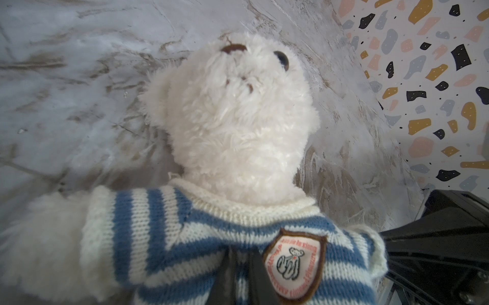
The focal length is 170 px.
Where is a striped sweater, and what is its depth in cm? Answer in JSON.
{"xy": [158, 235], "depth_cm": 8.0}
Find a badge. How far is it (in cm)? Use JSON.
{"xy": [294, 254], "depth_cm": 9.1}
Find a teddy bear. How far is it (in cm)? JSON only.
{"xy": [94, 244], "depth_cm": 7.4}
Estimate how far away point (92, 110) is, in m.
0.128
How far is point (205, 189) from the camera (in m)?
0.092
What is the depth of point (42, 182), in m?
0.104
